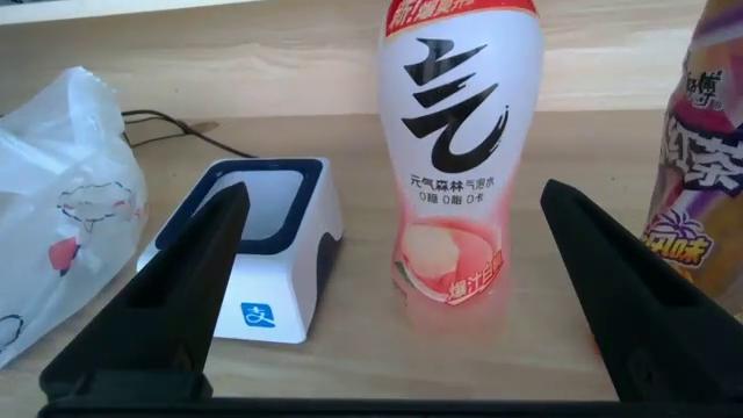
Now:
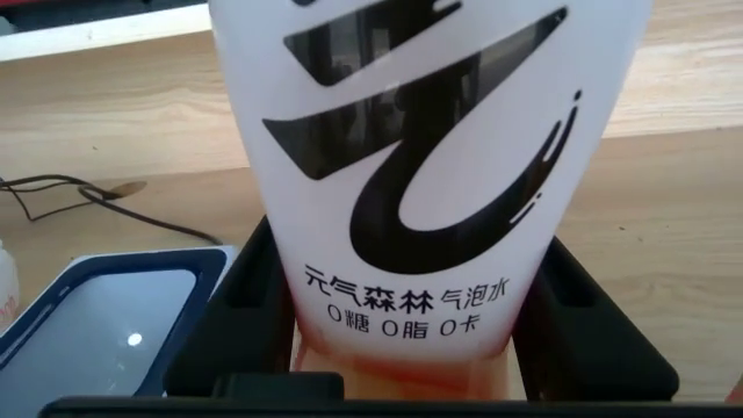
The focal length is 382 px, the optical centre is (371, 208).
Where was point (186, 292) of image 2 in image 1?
[298, 183]
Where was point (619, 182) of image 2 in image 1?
[616, 143]
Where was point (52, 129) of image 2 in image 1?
[143, 72]
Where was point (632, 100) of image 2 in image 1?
[641, 76]
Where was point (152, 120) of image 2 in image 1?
[227, 69]
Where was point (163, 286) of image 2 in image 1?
[280, 179]
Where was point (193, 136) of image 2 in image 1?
[260, 85]
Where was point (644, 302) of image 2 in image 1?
hidden
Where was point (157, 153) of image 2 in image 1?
[228, 98]
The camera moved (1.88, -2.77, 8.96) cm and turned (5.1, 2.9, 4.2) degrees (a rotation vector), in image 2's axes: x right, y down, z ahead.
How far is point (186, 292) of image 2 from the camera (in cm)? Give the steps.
Same point in image 1: (298, 183)
Lens distortion: small
Corrected for the turn = (298, 183) rotated by (-5.1, -2.9, -4.2) degrees = (277, 223)
Disparity in x = 277 - 186 = 91 px
Pixels from centre = 277 - 371 = -94 px
Depth = (focal length * move right - pixels from centre * move ahead) / disparity = (382 * 1.88 - (-94) * 8.96) / 91 = (718.16 - (-842.24)) / 91 = 1560.4 / 91 = 17.1 cm
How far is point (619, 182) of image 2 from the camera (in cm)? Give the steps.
Same point in image 1: (616, 143)
Lens distortion: small
Corrected for the turn = (616, 143) rotated by (-5.1, -2.9, -4.2) degrees = (583, 163)
Disparity in x = 583 - 619 = -36 px
Pixels from centre = 583 - 371 = 212 px
Depth = (focal length * move right - pixels from centre * move ahead) / disparity = (382 * 1.88 - 212 * 8.96) / (-36) = (718.16 - 1899.52) / (-36) = -1181.36 / (-36) = 32.8 cm
